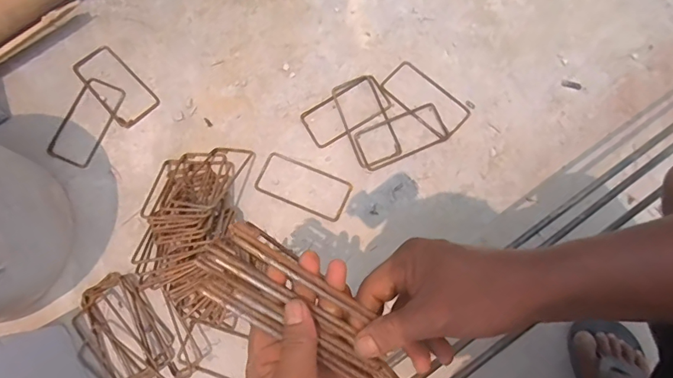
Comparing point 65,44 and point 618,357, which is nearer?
point 618,357

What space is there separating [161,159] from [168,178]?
0.049 m

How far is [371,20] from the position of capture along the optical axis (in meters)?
0.831

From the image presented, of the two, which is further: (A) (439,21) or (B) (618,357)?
(A) (439,21)

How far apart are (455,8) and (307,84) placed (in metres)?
0.320

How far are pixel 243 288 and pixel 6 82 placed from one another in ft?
2.535

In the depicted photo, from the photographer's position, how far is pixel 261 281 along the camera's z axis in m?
0.309

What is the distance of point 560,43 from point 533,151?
22.8 centimetres

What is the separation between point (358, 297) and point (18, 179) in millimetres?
553

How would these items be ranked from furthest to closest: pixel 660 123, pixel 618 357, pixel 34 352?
pixel 660 123, pixel 618 357, pixel 34 352

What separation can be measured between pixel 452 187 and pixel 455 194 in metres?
0.014

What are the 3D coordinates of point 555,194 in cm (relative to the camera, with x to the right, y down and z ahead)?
(37.7, 1.0, 76.4)

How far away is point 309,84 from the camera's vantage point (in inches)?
31.53

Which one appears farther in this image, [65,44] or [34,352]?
[65,44]

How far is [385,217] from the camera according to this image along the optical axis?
29.46 inches

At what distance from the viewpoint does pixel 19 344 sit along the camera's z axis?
591 millimetres

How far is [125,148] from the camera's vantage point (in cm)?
77.5

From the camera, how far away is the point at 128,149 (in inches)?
30.47

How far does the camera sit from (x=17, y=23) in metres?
0.785

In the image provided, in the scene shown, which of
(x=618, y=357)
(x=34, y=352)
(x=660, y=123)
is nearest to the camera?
(x=34, y=352)

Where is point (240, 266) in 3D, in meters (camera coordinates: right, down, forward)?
(-0.067, 0.054, 0.308)

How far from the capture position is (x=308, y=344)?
0.923 feet

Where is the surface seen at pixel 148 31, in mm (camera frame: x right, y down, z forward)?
(-349, -293, 824)
